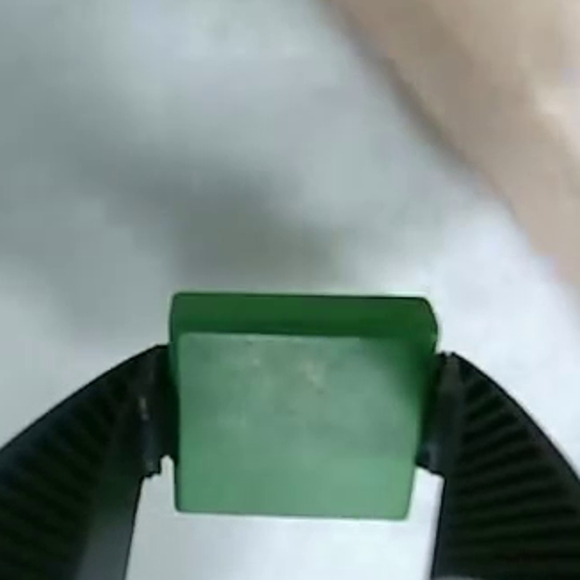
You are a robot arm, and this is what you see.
In this image, is the green square narrower than 8.1 cm? Answer yes or no.
Answer:
Yes.
